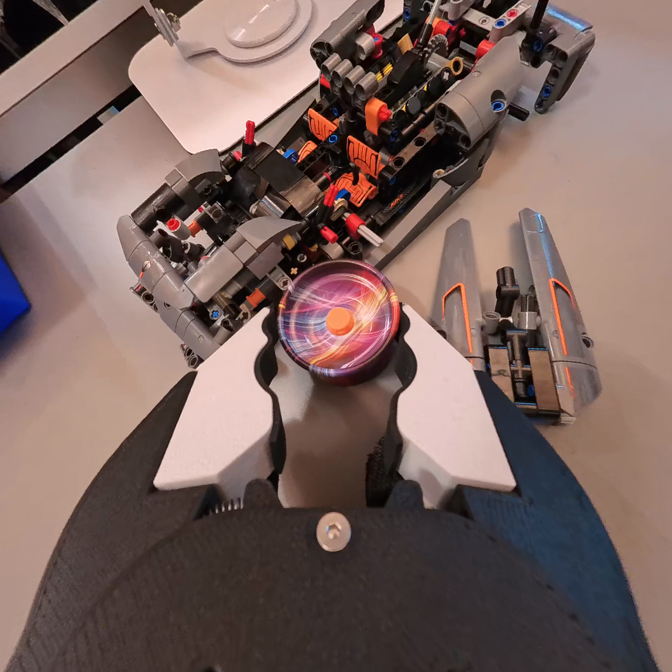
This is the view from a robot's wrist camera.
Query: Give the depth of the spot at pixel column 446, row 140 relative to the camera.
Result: roughly 5.4 inches
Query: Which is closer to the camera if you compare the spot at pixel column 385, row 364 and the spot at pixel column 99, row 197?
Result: the spot at pixel column 385, row 364
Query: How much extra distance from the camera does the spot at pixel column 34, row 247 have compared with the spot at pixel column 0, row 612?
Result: roughly 2.7 inches
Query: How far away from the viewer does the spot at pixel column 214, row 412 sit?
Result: roughly 3.0 inches
